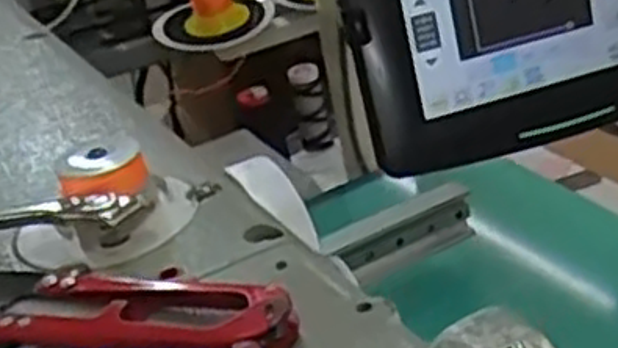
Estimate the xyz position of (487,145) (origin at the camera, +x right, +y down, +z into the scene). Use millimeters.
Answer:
(95, -16, 514)

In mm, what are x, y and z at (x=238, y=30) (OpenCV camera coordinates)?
(-70, -146, 1029)

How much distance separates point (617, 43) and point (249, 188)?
0.766 ft

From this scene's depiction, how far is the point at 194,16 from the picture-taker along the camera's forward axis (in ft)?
3.339

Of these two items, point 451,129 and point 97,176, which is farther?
point 451,129

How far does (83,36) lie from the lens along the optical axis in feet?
5.485

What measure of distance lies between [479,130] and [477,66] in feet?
0.113

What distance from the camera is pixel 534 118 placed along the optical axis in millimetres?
519

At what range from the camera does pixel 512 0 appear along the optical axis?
492 mm

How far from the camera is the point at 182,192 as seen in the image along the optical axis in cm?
30.5

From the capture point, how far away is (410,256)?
2.198 feet

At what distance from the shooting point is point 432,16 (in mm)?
484

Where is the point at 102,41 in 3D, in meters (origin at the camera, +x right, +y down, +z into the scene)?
(-0.338, -0.216, 1.683)

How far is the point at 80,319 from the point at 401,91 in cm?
27.9

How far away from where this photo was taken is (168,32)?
101.0cm

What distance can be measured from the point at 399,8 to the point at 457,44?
0.117 feet

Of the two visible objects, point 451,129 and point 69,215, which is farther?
point 451,129

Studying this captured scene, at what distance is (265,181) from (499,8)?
170mm

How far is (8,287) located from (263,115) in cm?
81.9

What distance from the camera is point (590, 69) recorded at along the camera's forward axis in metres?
0.512
